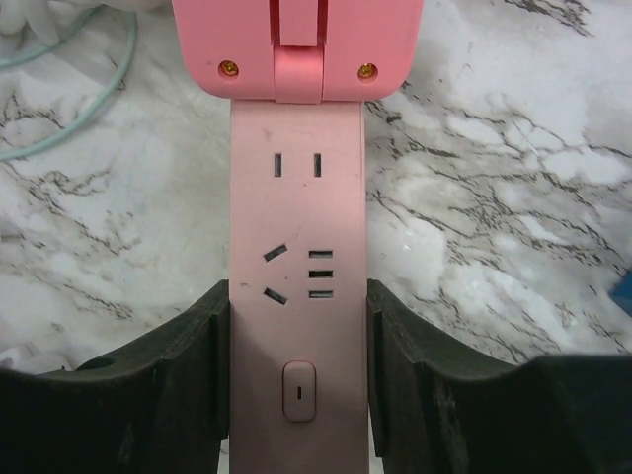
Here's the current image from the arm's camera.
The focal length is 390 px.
Where along the depth axis is point (180, 322), counting from the camera? 10.0 cm.
Along the viewing direction, how far away is point (583, 262)? 15.9 cm.
Please report the distance between the lens and point (30, 120). 16.2 cm.
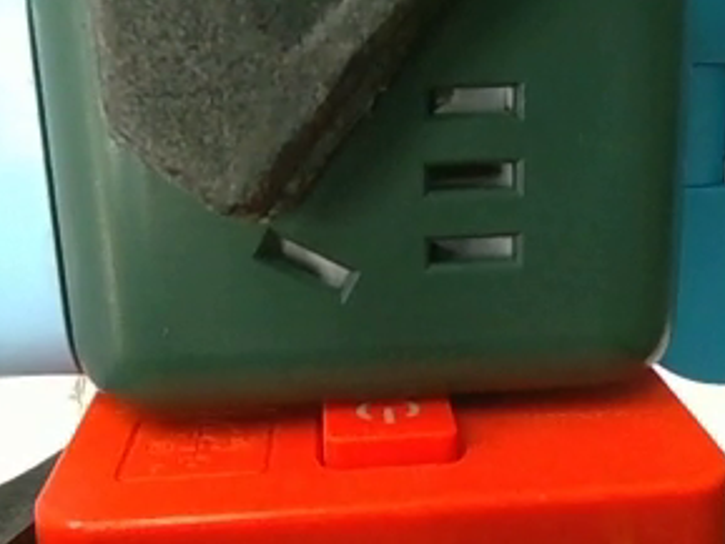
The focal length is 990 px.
Where along the depth axis is point (593, 349), counting from the camera? 8.4 cm.
Along the viewing direction, how far away is point (304, 362)? 8.3 cm.
Please report the distance between the lens and point (583, 234). 8.2 cm.
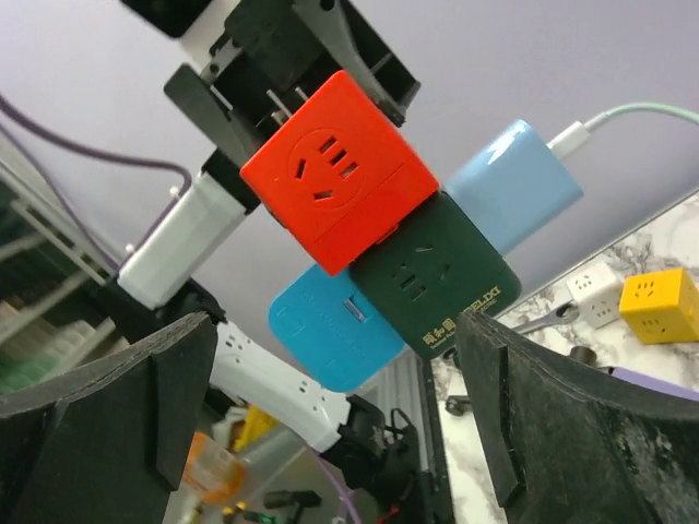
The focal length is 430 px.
Where along the depth axis is point (40, 386), counting from the camera? 8.4 cm.
Along the viewing direction, how far away is point (72, 309)? 231.3 cm.
Please report the distance between the lens and point (604, 139). 65.5 cm.
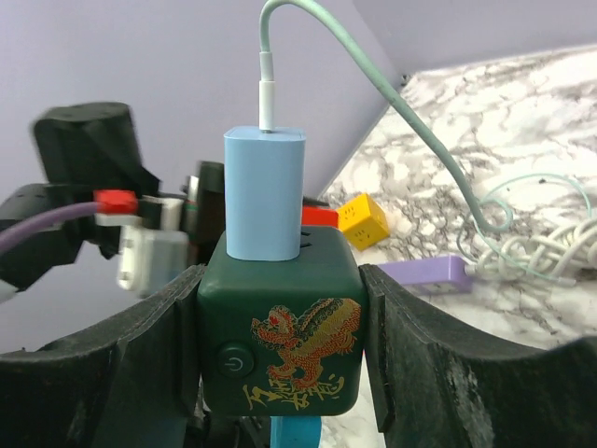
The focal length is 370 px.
Where along the depth axis is point (191, 31), counting from the camera? 64.7 cm.
Along the viewing direction, how far away is point (180, 55)? 64.9 cm.
Please report the distance between the lens and point (162, 120). 66.1 cm.
